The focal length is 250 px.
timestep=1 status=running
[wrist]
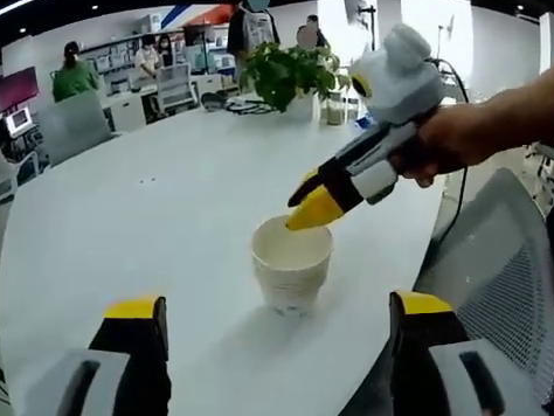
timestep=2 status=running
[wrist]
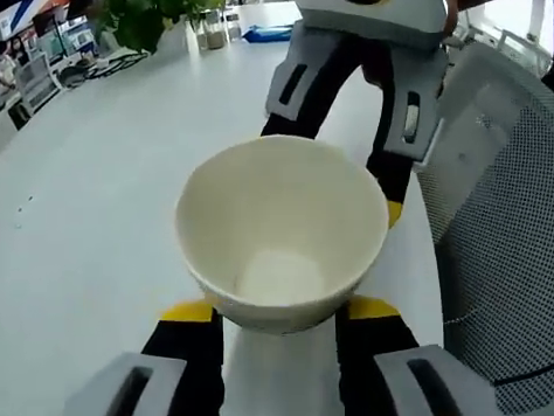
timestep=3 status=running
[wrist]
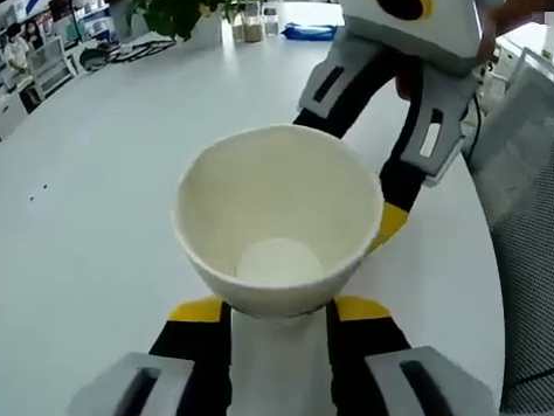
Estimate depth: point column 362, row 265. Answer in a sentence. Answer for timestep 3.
It's roughly 18.9cm from the lens.
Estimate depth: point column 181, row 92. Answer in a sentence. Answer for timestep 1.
That's 267.9cm.
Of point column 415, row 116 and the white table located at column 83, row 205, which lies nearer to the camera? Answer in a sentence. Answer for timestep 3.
Point column 415, row 116 is closest.
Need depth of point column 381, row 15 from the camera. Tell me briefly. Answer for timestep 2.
About 7.5cm from the camera.
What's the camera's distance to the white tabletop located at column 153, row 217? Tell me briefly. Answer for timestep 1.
Maybe 44.6cm.
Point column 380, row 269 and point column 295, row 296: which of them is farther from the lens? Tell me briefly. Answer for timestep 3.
Point column 380, row 269.
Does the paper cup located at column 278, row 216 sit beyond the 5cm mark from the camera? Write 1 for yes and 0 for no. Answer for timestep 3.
1
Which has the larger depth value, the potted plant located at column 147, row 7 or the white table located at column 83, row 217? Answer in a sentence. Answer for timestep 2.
The more distant is the potted plant.
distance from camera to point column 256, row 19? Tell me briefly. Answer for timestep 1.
Maybe 134.5cm.
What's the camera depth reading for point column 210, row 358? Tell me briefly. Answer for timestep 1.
Depth: 23.6cm.
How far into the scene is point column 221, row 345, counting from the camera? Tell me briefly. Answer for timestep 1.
About 25.0cm.
